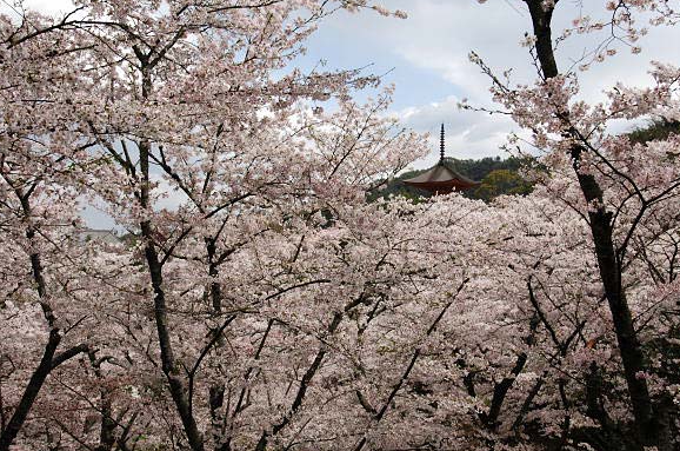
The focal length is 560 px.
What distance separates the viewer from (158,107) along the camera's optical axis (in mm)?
4329

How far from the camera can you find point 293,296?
7.42m

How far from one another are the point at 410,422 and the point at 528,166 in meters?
6.38

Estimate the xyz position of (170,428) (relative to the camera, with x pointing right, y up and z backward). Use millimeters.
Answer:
(-2134, -2540, -7011)

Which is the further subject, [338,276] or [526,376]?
[526,376]

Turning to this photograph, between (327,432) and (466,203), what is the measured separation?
21.8 ft

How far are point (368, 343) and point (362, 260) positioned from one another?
2842 mm

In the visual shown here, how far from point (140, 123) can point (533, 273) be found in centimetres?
645

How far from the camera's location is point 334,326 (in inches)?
294

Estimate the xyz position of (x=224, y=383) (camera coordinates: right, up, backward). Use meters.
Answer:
(-1.36, -1.85, -6.59)

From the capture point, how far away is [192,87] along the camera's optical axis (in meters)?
4.72

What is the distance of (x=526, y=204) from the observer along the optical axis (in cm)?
1203

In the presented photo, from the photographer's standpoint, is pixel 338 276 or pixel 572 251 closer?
pixel 338 276

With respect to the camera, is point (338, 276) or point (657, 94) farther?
point (338, 276)

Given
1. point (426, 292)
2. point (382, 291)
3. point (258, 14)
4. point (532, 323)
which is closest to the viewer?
point (258, 14)

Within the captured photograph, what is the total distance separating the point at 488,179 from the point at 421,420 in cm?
4622

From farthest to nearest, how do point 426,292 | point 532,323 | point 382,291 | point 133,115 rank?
point 532,323, point 426,292, point 382,291, point 133,115

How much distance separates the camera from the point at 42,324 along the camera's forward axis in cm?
867

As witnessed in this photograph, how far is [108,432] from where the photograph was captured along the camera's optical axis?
8546mm

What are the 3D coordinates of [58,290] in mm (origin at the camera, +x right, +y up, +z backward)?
(-3163, -726, -6238)

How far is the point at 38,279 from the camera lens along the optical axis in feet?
20.9

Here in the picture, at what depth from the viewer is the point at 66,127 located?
3915 millimetres

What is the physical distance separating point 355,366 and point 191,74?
352 cm
